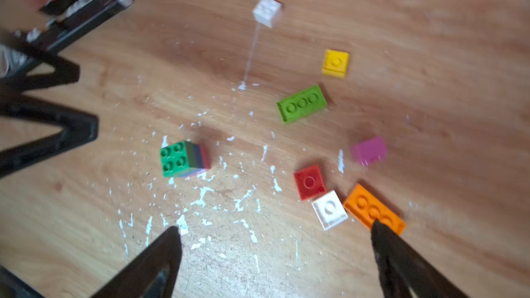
Relative to my fingers, the orange brick near (365, 206) is on my right.
Relative to the gripper, the green lego brick near (296, 106) is on the right.
The forward offset of the orange brick near (365, 206) from the gripper's fingertips along the approach axis is 112 millimeters.
